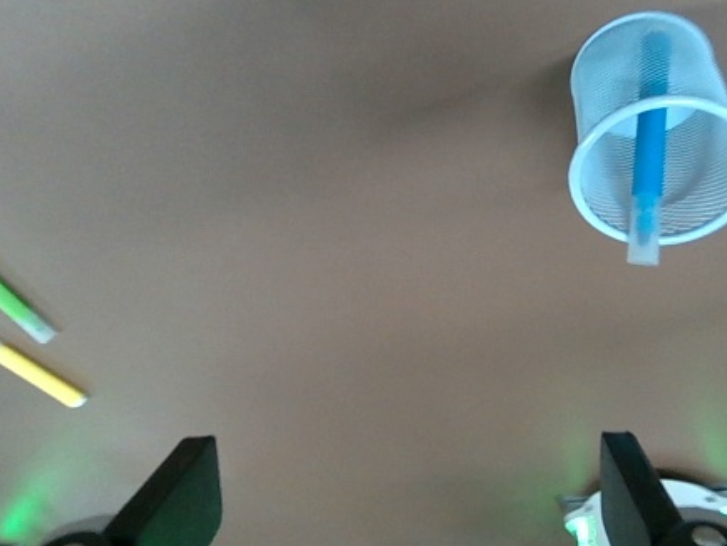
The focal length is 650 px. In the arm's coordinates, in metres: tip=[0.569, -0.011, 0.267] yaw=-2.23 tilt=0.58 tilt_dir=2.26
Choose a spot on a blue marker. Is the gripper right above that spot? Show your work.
Blue marker: at (649, 158)
Going straight down, the gripper lands at: (497, 20)
Error right in the image ≈ 0.088 m
Error up in the image ≈ -0.045 m
Image right, in the arm's axes = (cos(yaw), sin(yaw)) = (cos(-2.23), sin(-2.23)) = (-0.612, -0.790)
Image up, in the arm's axes = (-sin(yaw), cos(yaw)) = (0.790, -0.612)
Move = error right * image right + error up * image up = 0.088 * (-0.612, -0.790) + (-0.045) * (0.790, -0.612) = (-0.089, -0.042) m
New position = tip + move = (0.569, -0.011) + (-0.089, -0.042) = (0.480, -0.053) m
Distance to move = sqrt((-0.089)^2 + (-0.042)^2) = 0.098 m
Lined up (within 0.02 m)? 0.098 >= 0.02, so no
